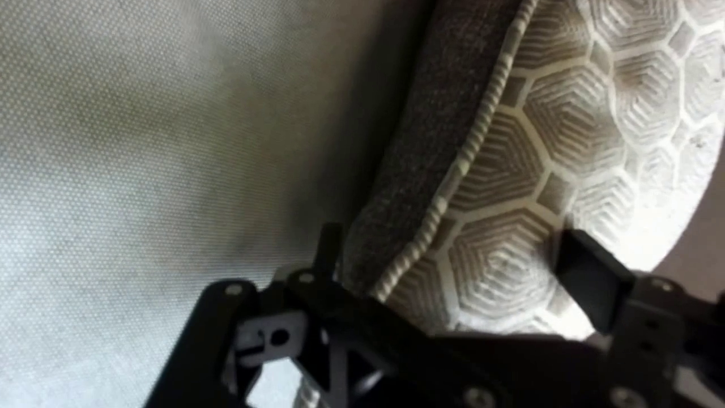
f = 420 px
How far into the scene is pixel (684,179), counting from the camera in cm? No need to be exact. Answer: 20
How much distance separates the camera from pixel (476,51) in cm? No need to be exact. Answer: 16
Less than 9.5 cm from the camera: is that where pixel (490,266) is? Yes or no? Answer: No.
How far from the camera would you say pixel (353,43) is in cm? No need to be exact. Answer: 21
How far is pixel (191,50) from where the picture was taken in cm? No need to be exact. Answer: 15
